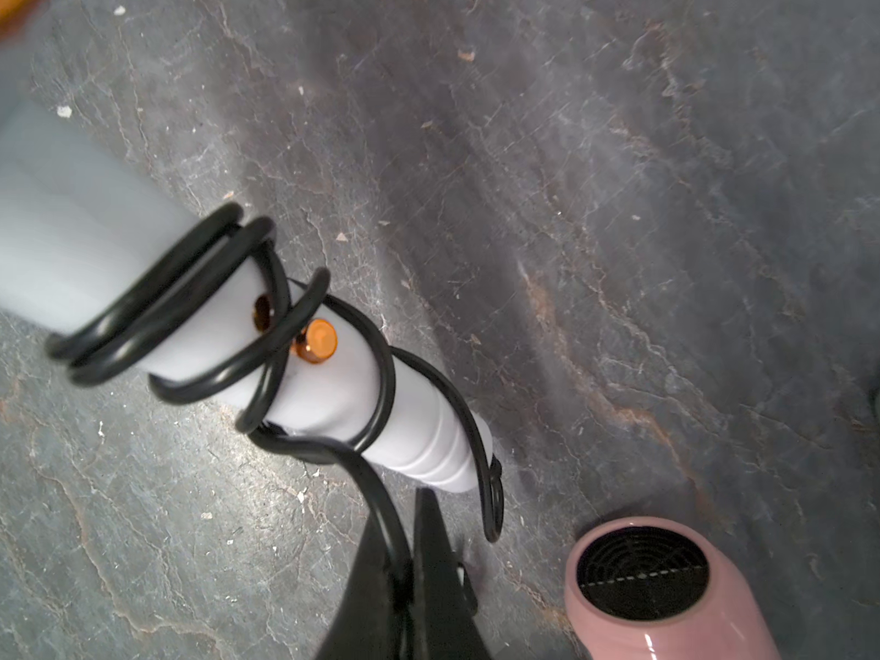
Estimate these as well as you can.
- Forward distance along the gripper's pointing direction, fingertips to the fine perforated metal grille in cm?
- 4.2 cm
- sideways + vertical offset from gripper axis to the fine perforated metal grille
(Unit: cm)
- 11.3 cm right; 8.2 cm down
